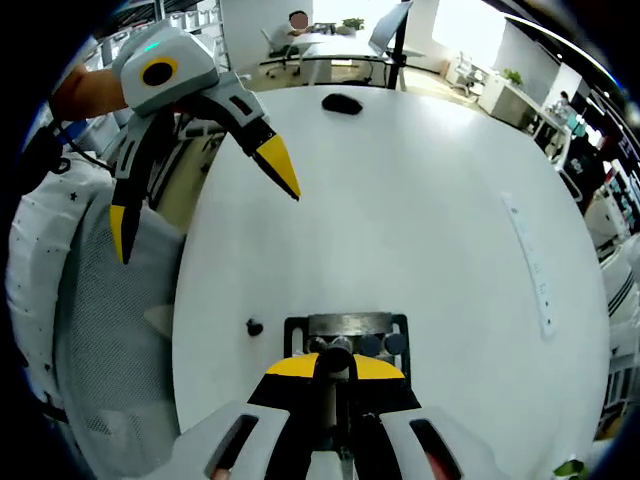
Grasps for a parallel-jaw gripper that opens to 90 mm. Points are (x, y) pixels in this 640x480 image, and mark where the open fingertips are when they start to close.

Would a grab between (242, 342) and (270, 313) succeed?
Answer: Yes

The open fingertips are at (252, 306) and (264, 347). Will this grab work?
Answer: Yes

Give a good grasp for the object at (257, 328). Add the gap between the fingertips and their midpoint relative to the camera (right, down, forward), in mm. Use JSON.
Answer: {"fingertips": [[251, 344], [259, 310]], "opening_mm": 41, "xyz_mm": [-84, 80, 221]}

